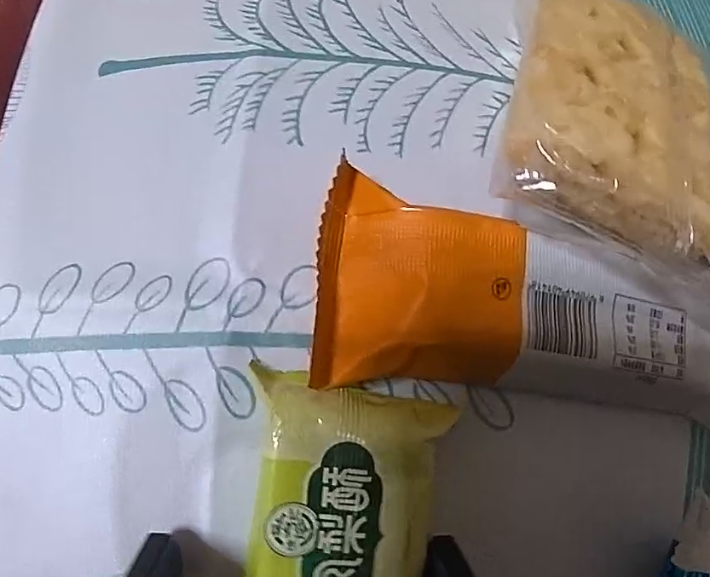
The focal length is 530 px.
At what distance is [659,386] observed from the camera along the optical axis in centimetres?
11.5

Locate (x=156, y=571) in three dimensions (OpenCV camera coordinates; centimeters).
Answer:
(-4.0, 5.6, 8.9)

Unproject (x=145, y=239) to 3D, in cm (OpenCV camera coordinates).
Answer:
(-5.2, -1.4, 12.5)

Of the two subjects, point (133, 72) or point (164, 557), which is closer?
point (164, 557)

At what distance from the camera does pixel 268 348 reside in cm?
12.2

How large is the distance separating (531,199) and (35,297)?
12.3 cm

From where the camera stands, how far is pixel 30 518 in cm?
10.5

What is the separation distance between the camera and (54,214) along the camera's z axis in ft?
0.406

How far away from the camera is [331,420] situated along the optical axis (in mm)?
105

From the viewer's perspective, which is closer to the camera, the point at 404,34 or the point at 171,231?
the point at 171,231

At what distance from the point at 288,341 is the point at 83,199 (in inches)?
2.65

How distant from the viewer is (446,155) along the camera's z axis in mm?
139

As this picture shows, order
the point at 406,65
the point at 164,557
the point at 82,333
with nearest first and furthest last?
the point at 164,557
the point at 82,333
the point at 406,65

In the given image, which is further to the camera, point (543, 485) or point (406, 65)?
point (406, 65)

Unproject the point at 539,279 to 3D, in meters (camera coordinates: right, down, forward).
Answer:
(0.041, -0.003, 0.112)

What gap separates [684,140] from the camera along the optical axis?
0.109 m

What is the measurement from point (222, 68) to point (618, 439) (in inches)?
5.87

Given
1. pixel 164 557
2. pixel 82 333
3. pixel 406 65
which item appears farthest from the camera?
pixel 406 65

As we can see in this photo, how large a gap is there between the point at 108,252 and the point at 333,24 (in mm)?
93

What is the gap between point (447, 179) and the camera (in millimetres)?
137

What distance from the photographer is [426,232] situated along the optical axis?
0.113 meters

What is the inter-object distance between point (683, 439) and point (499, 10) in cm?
14.5

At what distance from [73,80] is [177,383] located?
99 mm
